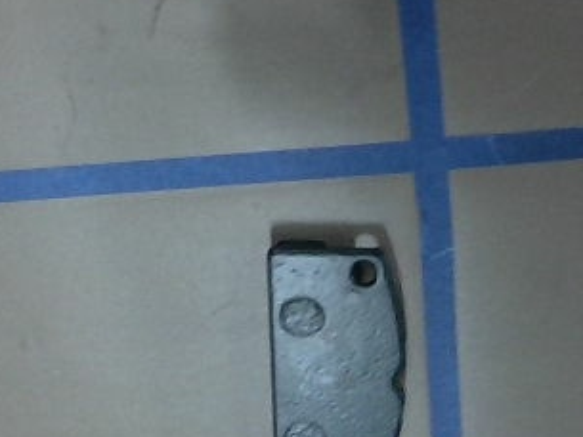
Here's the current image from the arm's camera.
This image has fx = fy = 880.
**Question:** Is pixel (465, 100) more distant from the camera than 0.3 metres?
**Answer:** no

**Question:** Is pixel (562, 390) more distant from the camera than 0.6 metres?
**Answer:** no

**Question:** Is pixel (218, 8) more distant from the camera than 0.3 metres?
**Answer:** no

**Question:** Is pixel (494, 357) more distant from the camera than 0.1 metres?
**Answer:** yes

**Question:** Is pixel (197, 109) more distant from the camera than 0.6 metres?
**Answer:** no

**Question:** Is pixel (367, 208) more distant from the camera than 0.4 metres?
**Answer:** no

